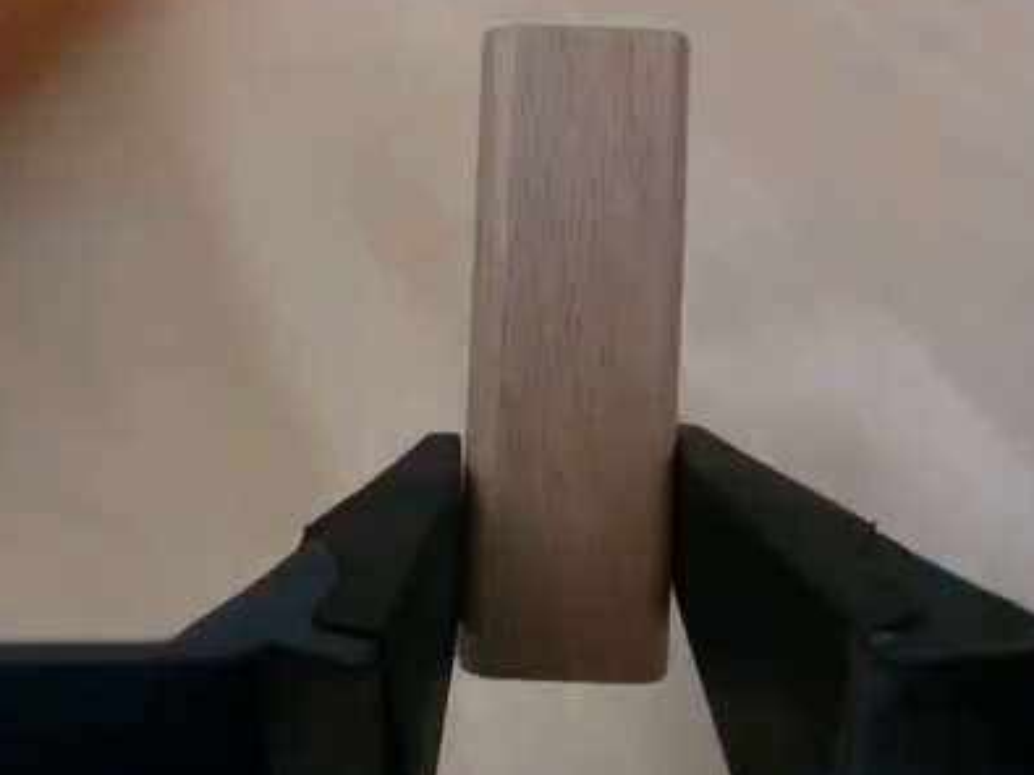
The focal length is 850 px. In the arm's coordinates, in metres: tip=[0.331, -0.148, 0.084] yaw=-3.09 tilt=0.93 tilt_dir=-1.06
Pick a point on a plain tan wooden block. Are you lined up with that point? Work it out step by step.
Plain tan wooden block: pixel (574, 341)
Going straight down, the gripper lands at: (565, 462)
Gap right in the image ≈ 0.009 m
Gap up in the image ≈ 0.009 m
Image right, in the arm's axes = (cos(yaw), sin(yaw)) = (cos(-3.09), sin(-3.09)) = (-0.999, -0.052)
Image up, in the arm's axes = (-sin(yaw), cos(yaw)) = (0.052, -0.999)
Move = gap right · image right + gap up · image up = 0.009 · (-0.999, -0.052) + 0.009 · (0.052, -0.999) = (-0.009, -0.009) m
New position = tip + move = (0.331, -0.148) + (-0.009, -0.009) = (0.322, -0.157) m
Length of the move = √((-0.009)² + (-0.009)²) = 0.013 m
Lined up (within 0.02 m)? 0.013 < 0.02, so yes
